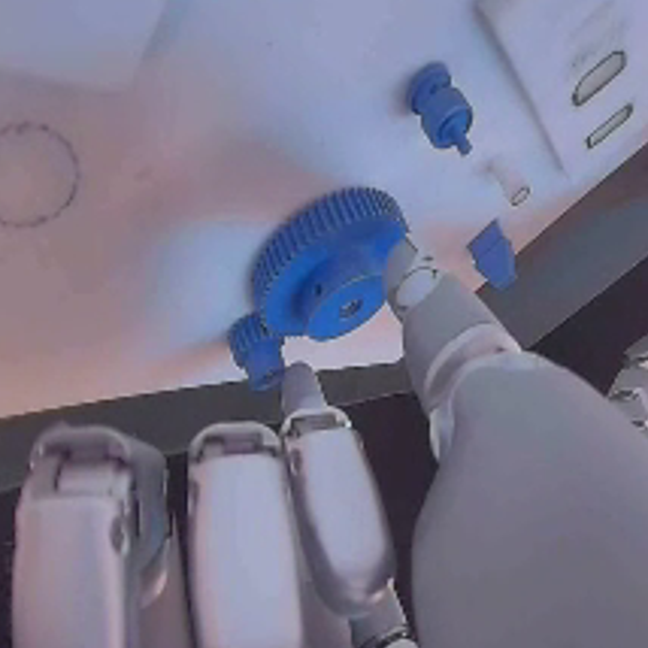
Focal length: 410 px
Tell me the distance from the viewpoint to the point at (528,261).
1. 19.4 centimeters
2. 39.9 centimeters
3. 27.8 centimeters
3. 27.8 centimeters
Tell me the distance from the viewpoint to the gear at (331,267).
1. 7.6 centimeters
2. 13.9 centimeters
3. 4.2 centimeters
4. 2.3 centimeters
2. 13.9 centimeters
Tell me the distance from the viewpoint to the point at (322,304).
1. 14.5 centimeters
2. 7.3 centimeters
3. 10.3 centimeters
1. 14.5 centimeters
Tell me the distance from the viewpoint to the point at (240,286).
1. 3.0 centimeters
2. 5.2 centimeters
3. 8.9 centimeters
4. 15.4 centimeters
4. 15.4 centimeters
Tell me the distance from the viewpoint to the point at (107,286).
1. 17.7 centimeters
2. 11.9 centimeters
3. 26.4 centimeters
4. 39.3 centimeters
2. 11.9 centimeters
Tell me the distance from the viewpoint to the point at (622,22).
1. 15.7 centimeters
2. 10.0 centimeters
2. 10.0 centimeters
